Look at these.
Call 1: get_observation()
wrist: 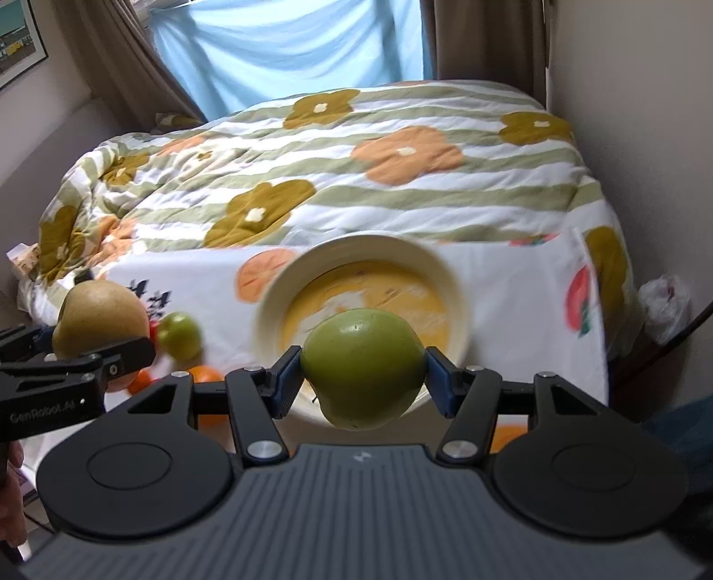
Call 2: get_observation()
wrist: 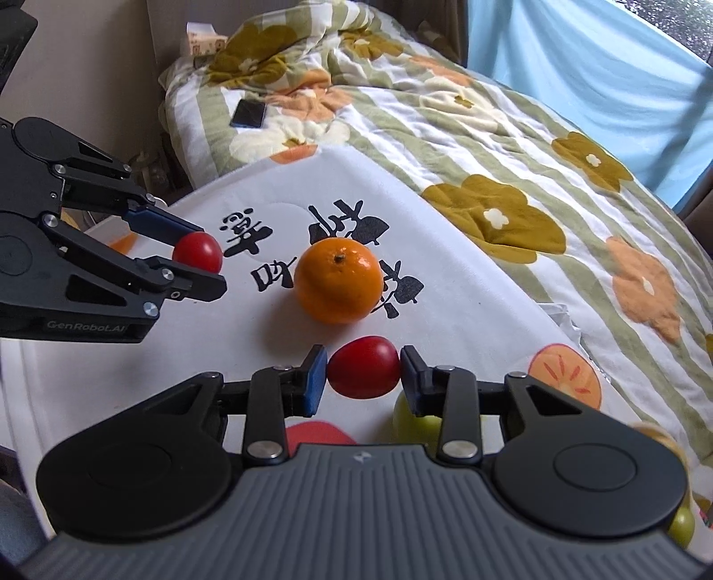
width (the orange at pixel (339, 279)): 61 millimetres
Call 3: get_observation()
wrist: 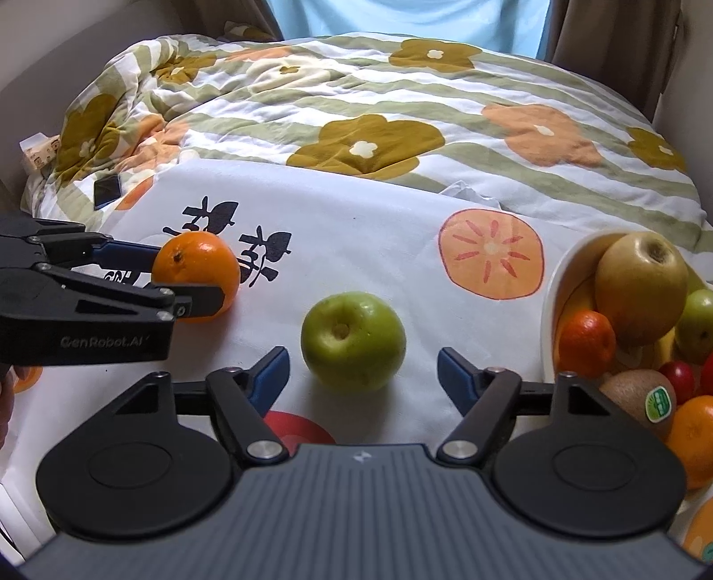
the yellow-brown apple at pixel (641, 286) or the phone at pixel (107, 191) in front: the yellow-brown apple
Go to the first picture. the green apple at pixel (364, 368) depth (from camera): 112 millimetres
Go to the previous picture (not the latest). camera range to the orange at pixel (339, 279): 207 millimetres
